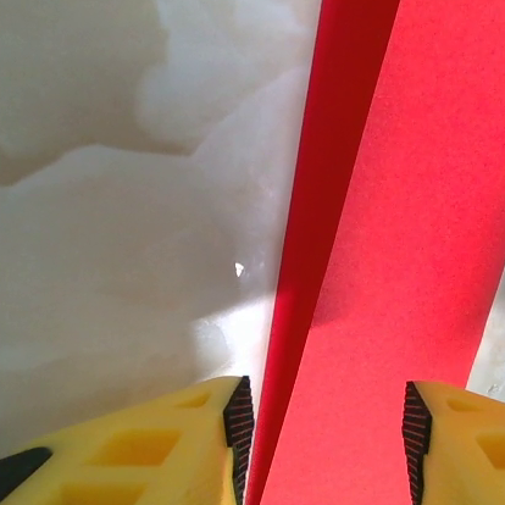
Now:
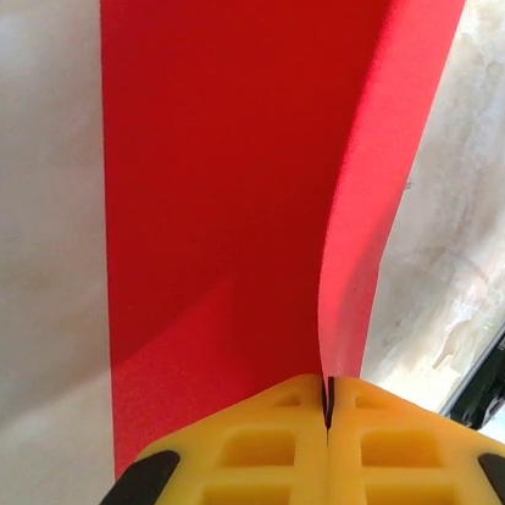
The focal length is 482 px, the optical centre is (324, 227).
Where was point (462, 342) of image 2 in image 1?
out of view
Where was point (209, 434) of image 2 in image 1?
on the gripper
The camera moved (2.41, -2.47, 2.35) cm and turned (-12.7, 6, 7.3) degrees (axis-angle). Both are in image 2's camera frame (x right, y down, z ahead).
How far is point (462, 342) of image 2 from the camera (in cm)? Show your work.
Match in image 1: out of view, so can't triangulate
Depth by eye: about 31.4 cm
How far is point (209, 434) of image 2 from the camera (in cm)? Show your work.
Match in image 1: it moves with the camera, so can't triangulate
Depth by eye: about 6.8 cm
